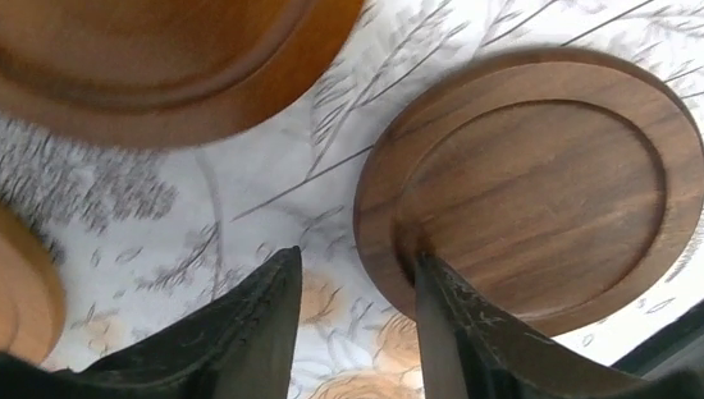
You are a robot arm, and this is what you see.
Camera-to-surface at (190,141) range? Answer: The depth is 126 mm.
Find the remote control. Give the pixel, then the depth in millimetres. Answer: I don't see any remote control in this image.
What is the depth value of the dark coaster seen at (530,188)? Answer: Approximately 137 mm.
